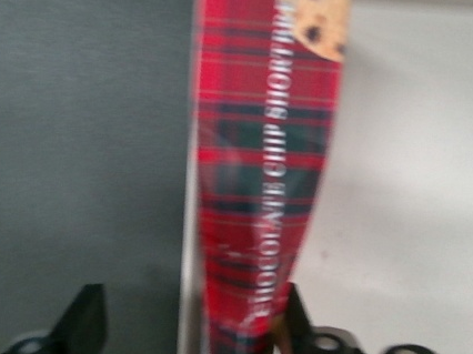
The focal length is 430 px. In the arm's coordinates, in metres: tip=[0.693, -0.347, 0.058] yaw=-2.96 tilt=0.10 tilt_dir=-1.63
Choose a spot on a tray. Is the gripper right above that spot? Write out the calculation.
Tray: at (436, 218)
Where the gripper would land: (189, 255)
Offset right in the picture ≈ 0.121 m
Offset up in the picture ≈ 0.017 m
Picture right, in the arm's axes = (cos(yaw), sin(yaw)) = (cos(-2.96), sin(-2.96)) = (-0.984, -0.181)
Picture up, in the arm's axes = (-sin(yaw), cos(yaw)) = (0.181, -0.984)
Move = offset right × picture right + offset up × picture up = 0.121 × (-0.984, -0.181) + 0.017 × (0.181, -0.984) = (-0.116, -0.039) m
Target = tip + move = (0.693, -0.347) + (-0.116, -0.039) = (0.577, -0.386) m
Distance to move = √((-0.116)² + (-0.039)²) = 0.122 m
Lined up (within 0.02 m)? 0.122 ≥ 0.02, so no
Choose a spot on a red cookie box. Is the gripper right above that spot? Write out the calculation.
Red cookie box: at (270, 140)
Where the gripper would land: (189, 255)
Offset right in the picture ≈ 0.025 m
Offset up in the picture ≈ 0.059 m
Picture right, in the arm's axes = (cos(yaw), sin(yaw)) = (cos(-2.96), sin(-2.96)) = (-0.984, -0.181)
Picture up, in the arm's axes = (-sin(yaw), cos(yaw)) = (0.181, -0.984)
Move = offset right × picture right + offset up × picture up = 0.025 × (-0.984, -0.181) + 0.059 × (0.181, -0.984) = (-0.014, -0.063) m
Target = tip + move = (0.693, -0.347) + (-0.014, -0.063) = (0.679, -0.410) m
Distance to move = √((-0.014)² + (-0.063)²) = 0.065 m
Lined up (within 0.02 m)? 0.065 ≥ 0.02, so no
